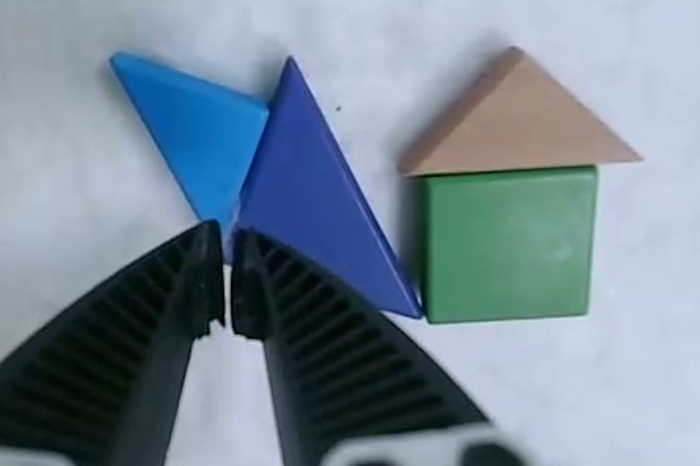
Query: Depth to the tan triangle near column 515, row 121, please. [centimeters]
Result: 14.2 centimeters
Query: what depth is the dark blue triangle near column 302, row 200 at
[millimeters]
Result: 147 millimeters
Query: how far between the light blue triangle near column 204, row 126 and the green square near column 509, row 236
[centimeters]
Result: 6.8 centimeters
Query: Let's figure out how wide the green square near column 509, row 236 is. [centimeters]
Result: 3.5 centimeters
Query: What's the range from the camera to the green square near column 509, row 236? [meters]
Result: 0.149 meters
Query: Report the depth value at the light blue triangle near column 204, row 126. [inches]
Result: 5.6 inches
